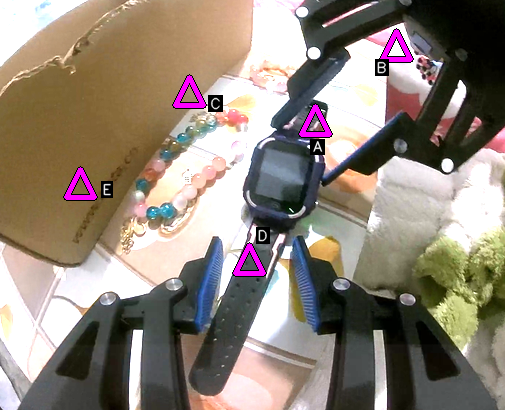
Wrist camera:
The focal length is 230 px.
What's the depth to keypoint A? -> 0.149 m
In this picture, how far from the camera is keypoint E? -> 0.102 m
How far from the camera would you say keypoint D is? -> 0.123 m
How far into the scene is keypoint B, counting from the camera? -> 0.269 m
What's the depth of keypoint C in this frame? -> 0.169 m
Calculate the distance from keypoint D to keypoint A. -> 0.105 m
